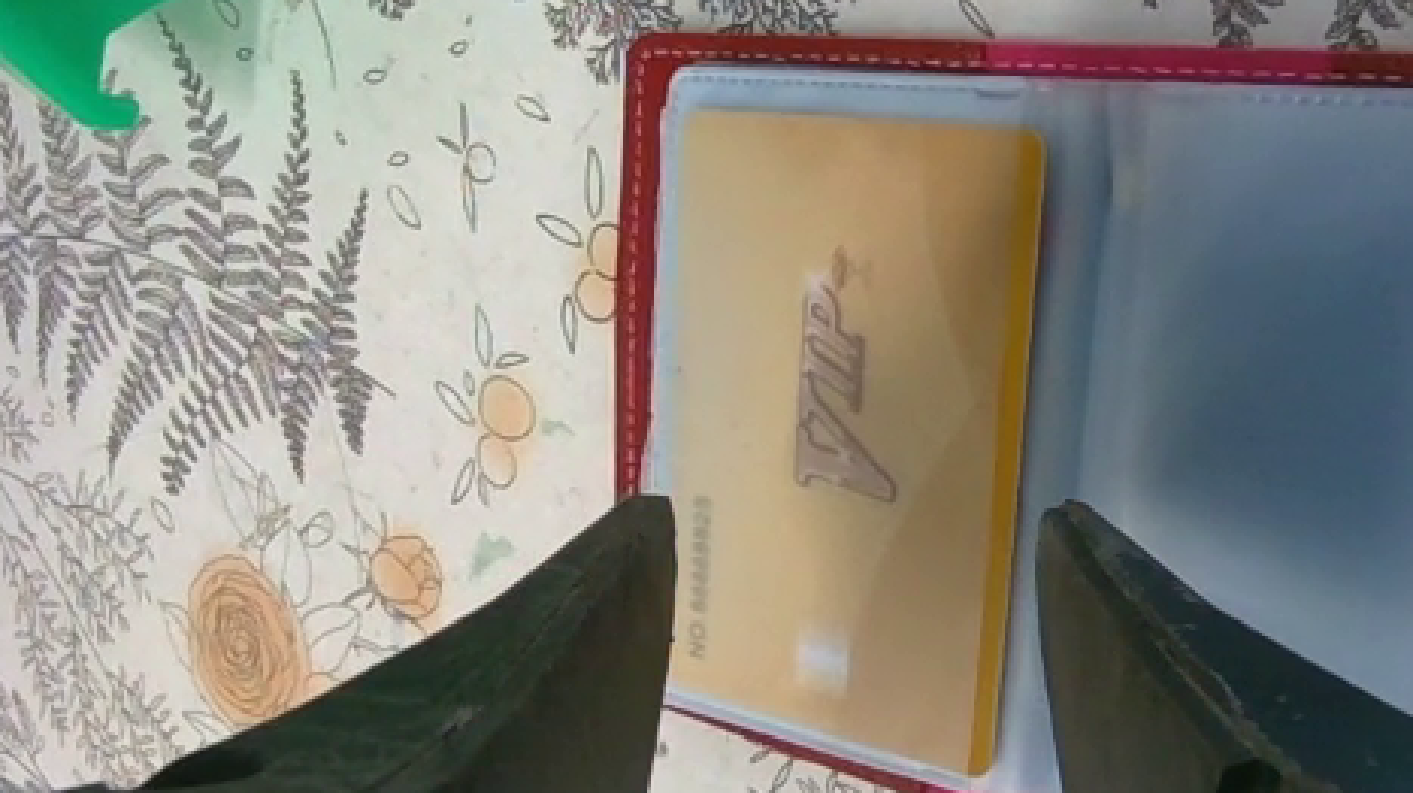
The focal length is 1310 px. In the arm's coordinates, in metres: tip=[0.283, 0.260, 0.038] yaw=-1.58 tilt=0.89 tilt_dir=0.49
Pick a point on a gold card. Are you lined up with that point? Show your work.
Gold card: at (860, 219)
Spot straight below the gripper: (952, 489)
Gap right in the picture ≈ -0.013 m
Gap up in the picture ≈ 0.035 m
Picture right, in the arm's axes = (cos(yaw), sin(yaw)) = (cos(-1.58), sin(-1.58)) = (-0.009, -1.000)
Picture up, in the arm's axes = (-sin(yaw), cos(yaw)) = (1.000, -0.009)
Move = gap right * picture right + gap up * picture up = -0.013 * (-0.009, -1.000) + 0.035 * (1.000, -0.009) = (0.035, 0.013) m
Target = tip + move = (0.283, 0.260) + (0.035, 0.013) = (0.318, 0.273) m
Distance to move = sqrt(0.035^2 + 0.013^2) = 0.037 m
Lined up (within 0.02 m)? 0.037 >= 0.02, so no
